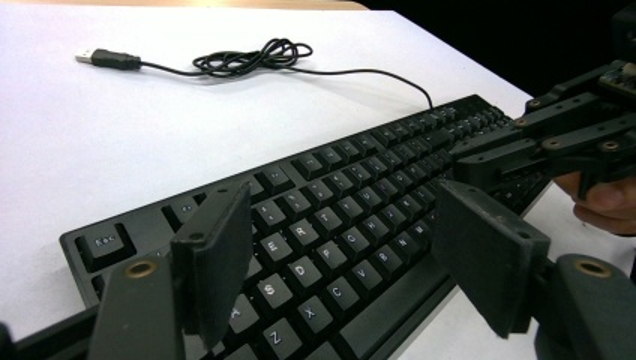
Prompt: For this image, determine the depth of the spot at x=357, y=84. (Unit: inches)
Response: Roughly 14.6 in.

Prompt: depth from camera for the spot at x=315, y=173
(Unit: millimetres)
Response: About 214 mm.

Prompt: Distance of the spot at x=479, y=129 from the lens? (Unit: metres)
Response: Roughly 0.336 m from the viewpoint.

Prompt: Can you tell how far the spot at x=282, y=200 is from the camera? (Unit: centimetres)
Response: Somewhere near 19.0 cm.

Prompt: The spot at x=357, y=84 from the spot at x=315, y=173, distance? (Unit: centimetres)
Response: Roughly 19.3 cm.

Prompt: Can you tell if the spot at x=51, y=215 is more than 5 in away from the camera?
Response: yes

